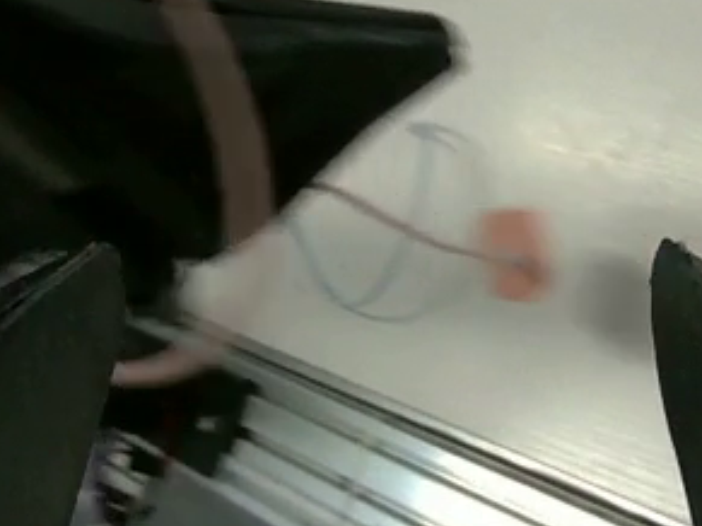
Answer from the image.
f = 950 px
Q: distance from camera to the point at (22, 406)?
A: 11.9 cm.
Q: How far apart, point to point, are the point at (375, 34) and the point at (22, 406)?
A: 14.3 cm.
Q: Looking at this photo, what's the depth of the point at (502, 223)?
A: 55.2 cm.
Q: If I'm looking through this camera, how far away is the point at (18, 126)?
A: 20.0 cm.
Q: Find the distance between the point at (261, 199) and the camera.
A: 24.7 cm.
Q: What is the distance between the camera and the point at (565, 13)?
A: 54.1 cm.
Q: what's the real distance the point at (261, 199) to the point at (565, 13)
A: 35.5 cm.
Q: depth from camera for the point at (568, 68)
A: 53.6 cm.
